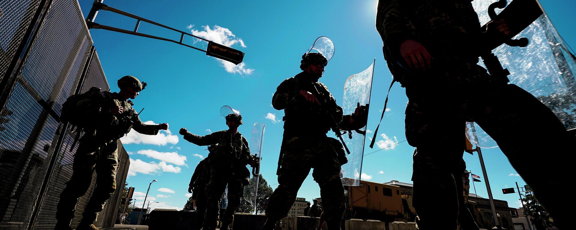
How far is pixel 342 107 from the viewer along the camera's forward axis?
329cm

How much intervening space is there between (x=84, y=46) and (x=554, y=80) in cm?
552

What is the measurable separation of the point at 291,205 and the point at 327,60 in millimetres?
1904

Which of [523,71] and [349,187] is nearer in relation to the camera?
[523,71]

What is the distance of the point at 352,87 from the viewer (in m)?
3.38

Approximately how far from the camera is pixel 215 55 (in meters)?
7.46

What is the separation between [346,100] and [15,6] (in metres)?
3.64

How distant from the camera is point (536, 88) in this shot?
5.02 ft

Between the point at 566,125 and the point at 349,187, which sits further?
the point at 349,187

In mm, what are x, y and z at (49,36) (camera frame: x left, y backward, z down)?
(2825, -2865, -933)

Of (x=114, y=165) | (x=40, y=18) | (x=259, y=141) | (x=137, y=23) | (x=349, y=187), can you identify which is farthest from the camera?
(x=349, y=187)

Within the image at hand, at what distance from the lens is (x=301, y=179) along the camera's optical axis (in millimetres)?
2520

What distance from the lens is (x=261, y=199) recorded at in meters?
52.2

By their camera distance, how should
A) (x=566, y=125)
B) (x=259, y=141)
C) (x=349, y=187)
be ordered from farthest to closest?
(x=349, y=187)
(x=259, y=141)
(x=566, y=125)

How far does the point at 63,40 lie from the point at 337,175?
3909mm

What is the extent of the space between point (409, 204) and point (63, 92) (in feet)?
58.7

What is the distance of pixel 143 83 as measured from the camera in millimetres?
4062

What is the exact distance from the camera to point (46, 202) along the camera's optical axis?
361 centimetres

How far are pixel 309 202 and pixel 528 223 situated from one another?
1353 inches

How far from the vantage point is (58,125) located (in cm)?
360

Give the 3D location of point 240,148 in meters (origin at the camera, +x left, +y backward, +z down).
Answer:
(1.03, -5.23, 0.73)

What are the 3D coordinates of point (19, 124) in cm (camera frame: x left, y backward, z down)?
(297, -267, 11)
